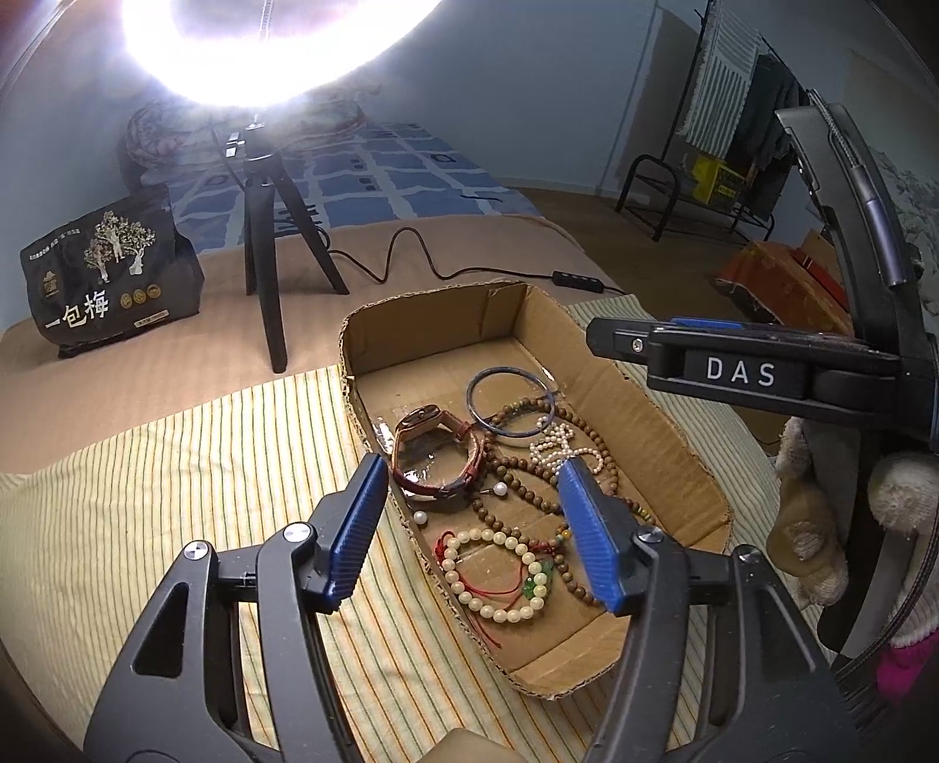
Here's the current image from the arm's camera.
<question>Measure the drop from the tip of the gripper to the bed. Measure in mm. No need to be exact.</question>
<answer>106</answer>
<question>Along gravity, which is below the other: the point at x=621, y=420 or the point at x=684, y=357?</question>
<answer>point at x=621, y=420</answer>
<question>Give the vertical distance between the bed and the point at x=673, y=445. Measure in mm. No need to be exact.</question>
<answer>56</answer>
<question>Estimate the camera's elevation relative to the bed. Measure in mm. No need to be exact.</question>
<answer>223</answer>
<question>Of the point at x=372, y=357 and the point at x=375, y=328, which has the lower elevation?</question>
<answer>point at x=372, y=357</answer>
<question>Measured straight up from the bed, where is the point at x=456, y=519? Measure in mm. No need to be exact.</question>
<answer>0</answer>
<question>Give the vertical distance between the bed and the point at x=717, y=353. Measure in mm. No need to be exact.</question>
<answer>176</answer>
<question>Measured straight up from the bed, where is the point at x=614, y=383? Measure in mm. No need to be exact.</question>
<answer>53</answer>
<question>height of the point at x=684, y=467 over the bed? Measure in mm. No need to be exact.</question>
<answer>52</answer>
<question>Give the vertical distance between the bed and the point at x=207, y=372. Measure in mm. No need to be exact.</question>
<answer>0</answer>
